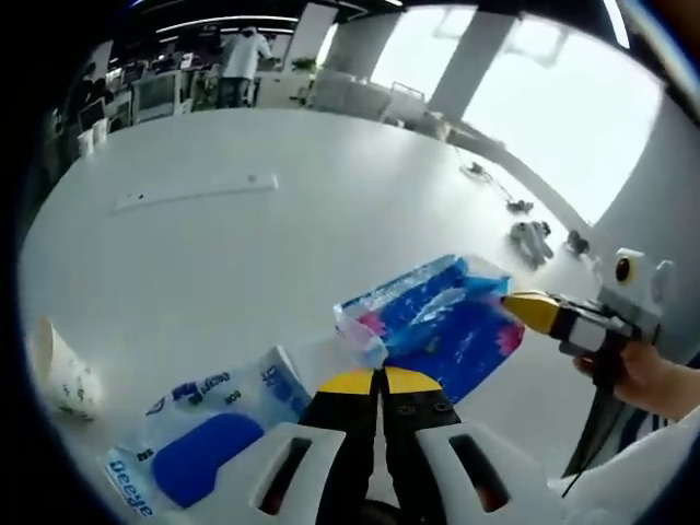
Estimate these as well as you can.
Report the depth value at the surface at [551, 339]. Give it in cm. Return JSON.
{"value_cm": 31.0}
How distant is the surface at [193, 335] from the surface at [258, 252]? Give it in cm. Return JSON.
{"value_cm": 11.6}
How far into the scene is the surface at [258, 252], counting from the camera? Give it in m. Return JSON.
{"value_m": 0.232}
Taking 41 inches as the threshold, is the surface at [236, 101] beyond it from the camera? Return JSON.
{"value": true}
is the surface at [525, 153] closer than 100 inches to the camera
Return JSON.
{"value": true}
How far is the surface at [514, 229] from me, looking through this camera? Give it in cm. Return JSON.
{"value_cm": 52.0}
